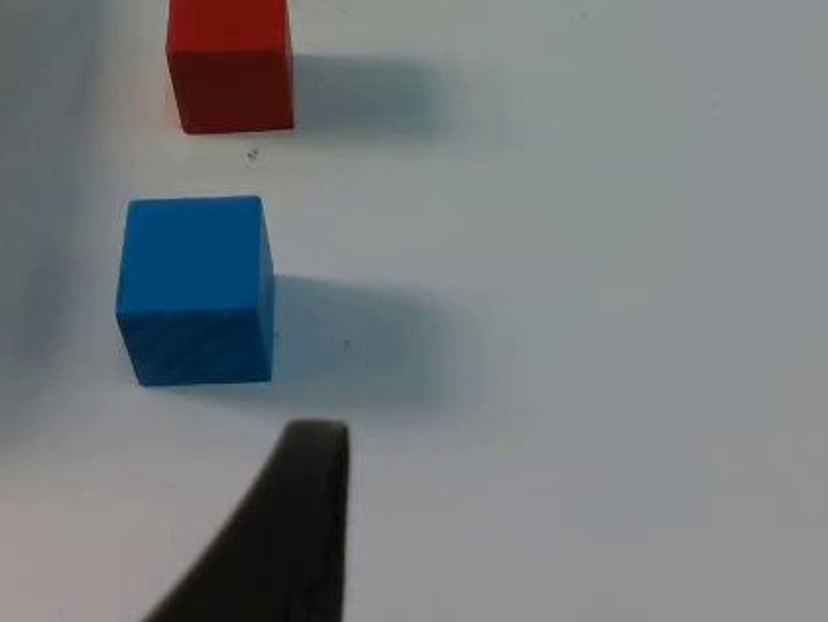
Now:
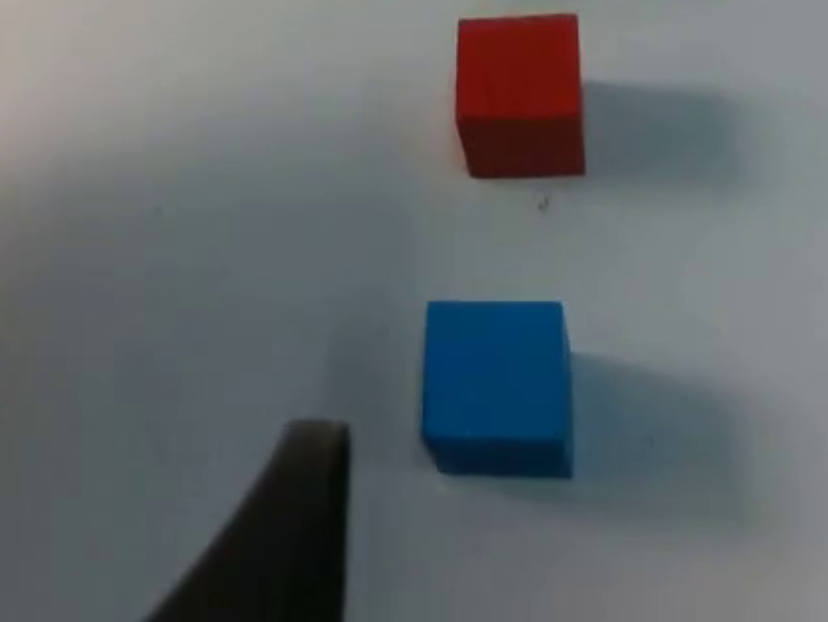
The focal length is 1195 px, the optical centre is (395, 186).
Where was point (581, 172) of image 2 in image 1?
[289, 126]
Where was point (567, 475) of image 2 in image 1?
[266, 377]
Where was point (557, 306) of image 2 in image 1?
[256, 198]
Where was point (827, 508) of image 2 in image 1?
[510, 391]
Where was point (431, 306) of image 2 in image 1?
[132, 205]
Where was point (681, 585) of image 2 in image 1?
[374, 467]
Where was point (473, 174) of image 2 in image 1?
[185, 130]
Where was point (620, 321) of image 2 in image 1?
[323, 247]
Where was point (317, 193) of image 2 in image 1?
[26, 148]
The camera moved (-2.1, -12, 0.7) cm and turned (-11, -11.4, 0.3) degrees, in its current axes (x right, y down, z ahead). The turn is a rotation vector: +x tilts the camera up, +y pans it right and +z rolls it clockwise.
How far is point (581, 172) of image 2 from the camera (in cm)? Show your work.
Match in image 1: (289, 126)
Lens distortion: small
With the camera's turn undone = (289, 126) rotated by (11, 11.4, -0.3) degrees = (528, -110)
Shift in y = -110 − 172 = -282 px
Pixels from centre = -110 − 186 = -296 px
Depth = (focal length × move down − pixels from centre × move ahead) / shift = (1195 × (-12) − (-296) × 0.7) / (-282) = (-14340 − (-207.2)) / (-282) = -14132.8 / (-282) = 50.1 cm
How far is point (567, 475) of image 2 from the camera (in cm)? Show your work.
Match in image 1: (266, 377)
Lens distortion: small
With the camera's turn undone = (266, 377) rotated by (11, 11.4, -0.3) degrees = (506, 145)
Shift in y = 145 − 475 = -330 px
Pixels from centre = 145 − 186 = -41 px
Depth = (focal length × move down − pixels from centre × move ahead) / shift = (1195 × (-12) − (-41) × 0.7) / (-330) = (-14340 − (-28.7)) / (-330) = -14311.3 / (-330) = 43.4 cm
